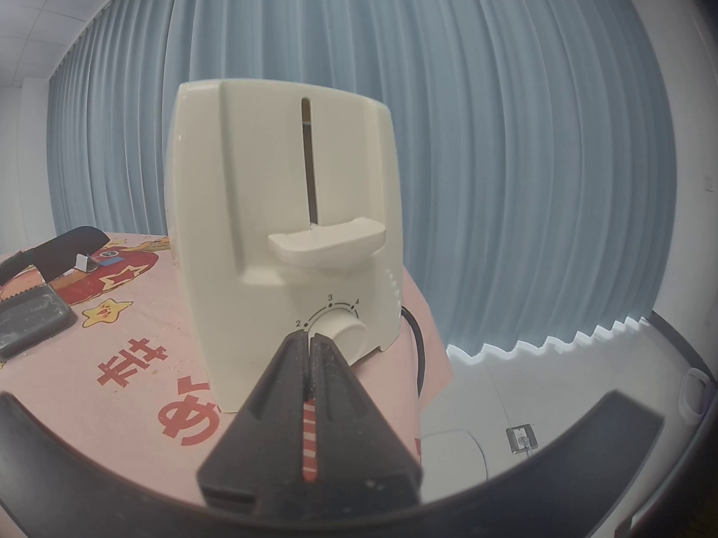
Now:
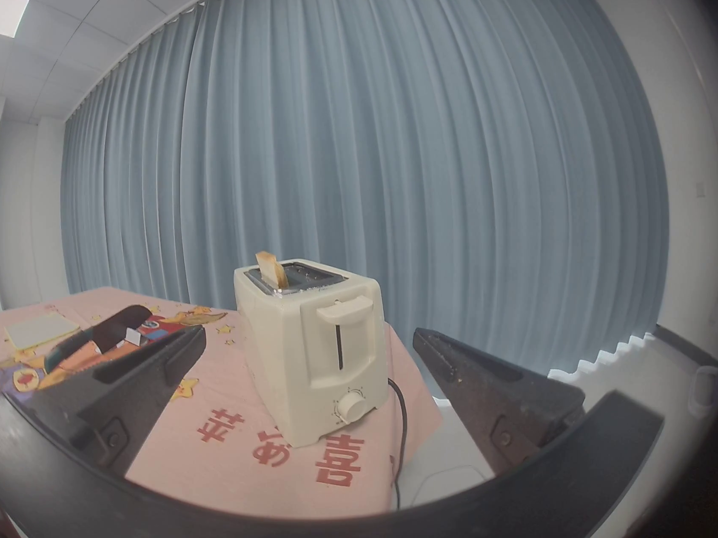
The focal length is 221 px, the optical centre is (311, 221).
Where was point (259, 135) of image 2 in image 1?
[246, 63]
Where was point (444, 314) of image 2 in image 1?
[445, 261]
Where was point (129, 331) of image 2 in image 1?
[79, 257]
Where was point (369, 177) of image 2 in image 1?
hidden
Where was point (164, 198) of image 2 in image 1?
[146, 139]
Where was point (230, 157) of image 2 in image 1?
hidden
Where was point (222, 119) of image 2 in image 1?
[207, 50]
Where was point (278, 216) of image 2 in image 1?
hidden
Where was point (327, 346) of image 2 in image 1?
[281, 181]
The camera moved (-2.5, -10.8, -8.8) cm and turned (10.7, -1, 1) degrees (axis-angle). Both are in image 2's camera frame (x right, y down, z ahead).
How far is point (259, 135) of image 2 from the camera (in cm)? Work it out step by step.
Match in image 1: (246, 63)
Lens distortion: too large to triangulate
Depth by eye ≈ 105.6 cm
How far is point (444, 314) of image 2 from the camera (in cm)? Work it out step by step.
Match in image 1: (445, 261)
Lens distortion: too large to triangulate
Depth by eye ≈ 83.7 cm
